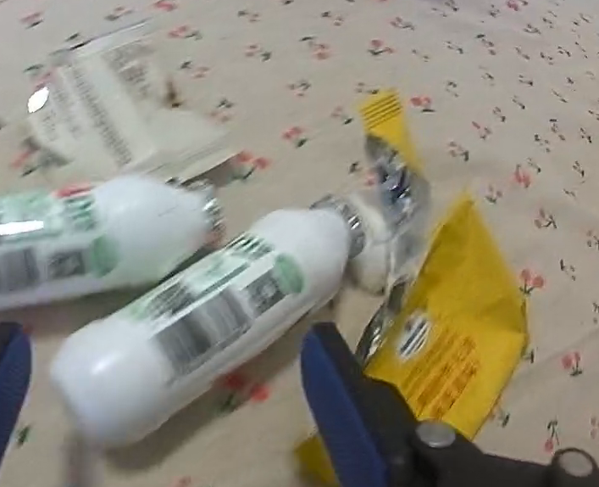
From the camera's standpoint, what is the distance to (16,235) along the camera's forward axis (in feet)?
0.454

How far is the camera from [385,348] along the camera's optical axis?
0.603ft

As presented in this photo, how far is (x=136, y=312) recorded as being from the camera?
14.3 cm

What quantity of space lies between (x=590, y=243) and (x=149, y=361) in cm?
25.6

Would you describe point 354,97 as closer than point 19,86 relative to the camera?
No

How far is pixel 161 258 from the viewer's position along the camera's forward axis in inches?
6.32

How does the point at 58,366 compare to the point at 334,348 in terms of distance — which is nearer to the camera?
the point at 334,348

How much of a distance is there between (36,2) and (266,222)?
0.634 ft

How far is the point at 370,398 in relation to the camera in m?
0.094

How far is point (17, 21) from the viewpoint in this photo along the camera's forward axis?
0.230 m

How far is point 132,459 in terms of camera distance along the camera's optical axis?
0.492 feet

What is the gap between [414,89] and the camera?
0.285m

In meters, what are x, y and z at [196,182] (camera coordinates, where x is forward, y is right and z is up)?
(0.211, -0.042, 0.025)

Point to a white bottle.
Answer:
[185,326]

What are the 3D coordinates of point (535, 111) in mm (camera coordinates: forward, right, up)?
(326, 167, 84)

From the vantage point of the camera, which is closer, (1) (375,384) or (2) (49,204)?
(1) (375,384)

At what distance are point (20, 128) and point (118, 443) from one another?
0.468 ft

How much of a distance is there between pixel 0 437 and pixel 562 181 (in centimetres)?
31.6
